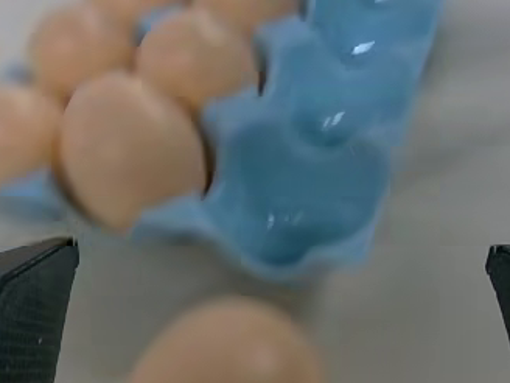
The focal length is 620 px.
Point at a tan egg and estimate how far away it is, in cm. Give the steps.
Location: (132, 144)
Opposite edges: (64, 178), (188, 115)
Size in the image = √((188 − 64)² + (178 − 115)²) = 139 px
Real size ≈ 4.1 cm
Distance = focal length × real size / size in the image = 620 × 4.1 / 139 = 18.3 cm
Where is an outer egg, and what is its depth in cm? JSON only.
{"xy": [3, 128], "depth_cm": 18.3}
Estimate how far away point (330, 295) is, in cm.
17.0
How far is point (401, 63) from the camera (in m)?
0.21
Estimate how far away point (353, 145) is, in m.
0.18
